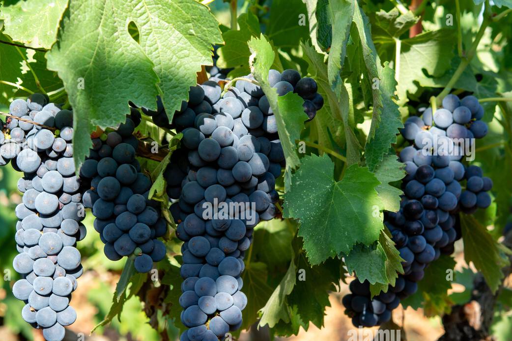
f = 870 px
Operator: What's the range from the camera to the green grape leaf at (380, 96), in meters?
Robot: 0.695 m
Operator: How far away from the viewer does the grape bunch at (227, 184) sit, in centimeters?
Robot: 68.8 cm
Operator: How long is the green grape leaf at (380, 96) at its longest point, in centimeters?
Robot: 13.3 cm
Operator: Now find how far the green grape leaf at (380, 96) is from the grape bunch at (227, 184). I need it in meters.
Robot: 0.141 m
